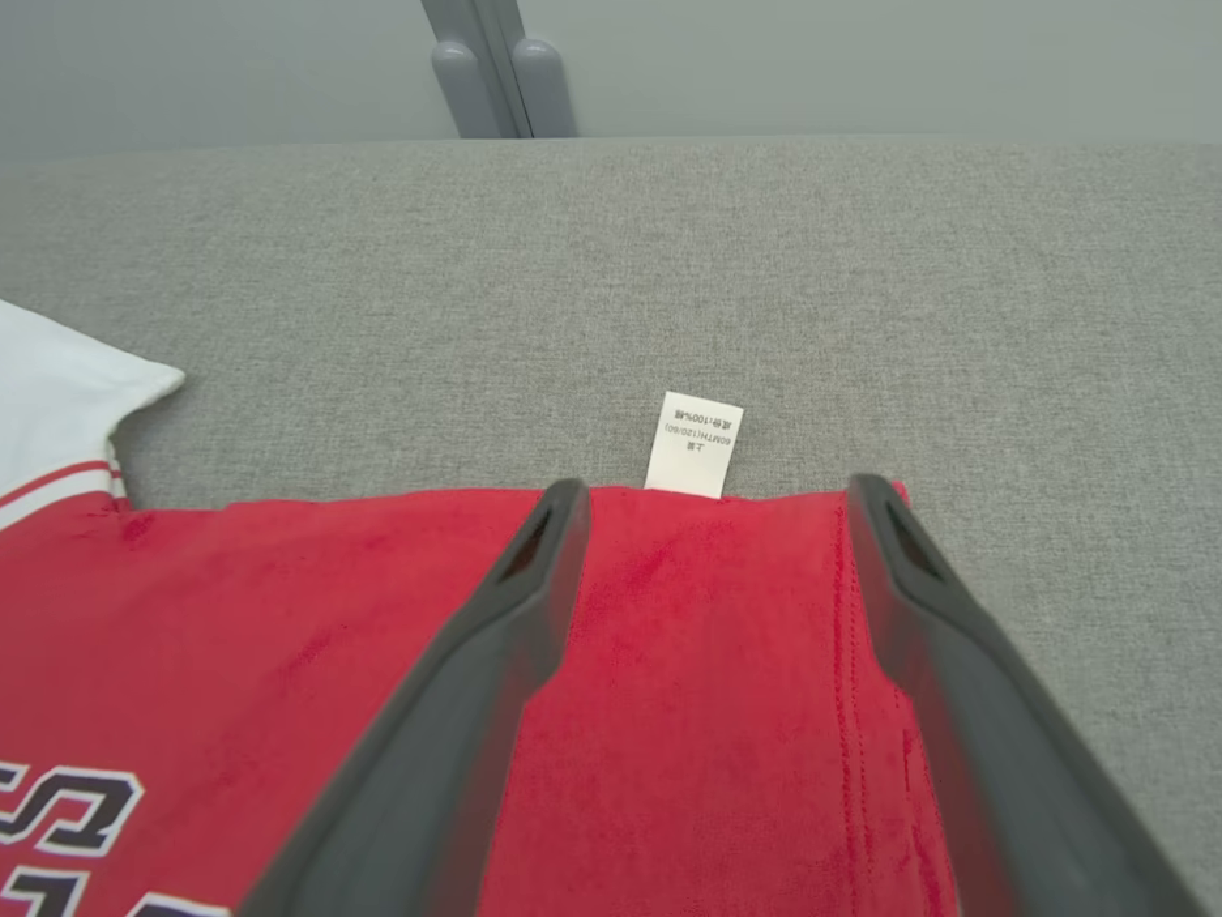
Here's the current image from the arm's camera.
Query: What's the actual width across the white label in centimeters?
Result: 2.6 centimeters
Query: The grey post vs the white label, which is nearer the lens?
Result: the white label
